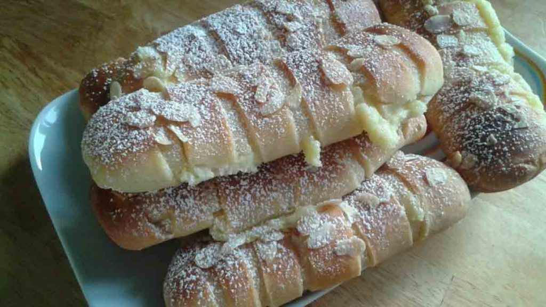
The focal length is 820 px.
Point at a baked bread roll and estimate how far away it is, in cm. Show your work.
Location: (262, 111)
Edge pixels: (85, 160), (439, 64)
Size in the image = √((439 - 85)² + (160 - 64)²) = 367 px
Real size ≈ 16.7 cm
Distance = focal length × real size / size in the image = 820 × 16.7 / 367 = 37.3 cm
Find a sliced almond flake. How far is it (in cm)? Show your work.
Location: (350, 247)
Edge pixels: (334, 249), (365, 245)
Size in the image = √((365 - 334)² + (249 - 245)²) = 31 px
Real size ≈ 1.5 cm
Distance = focal length × real size / size in the image = 820 × 1.5 / 31 = 39.7 cm
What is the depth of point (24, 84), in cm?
48.8
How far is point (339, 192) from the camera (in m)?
0.392
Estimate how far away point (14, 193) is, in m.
0.447
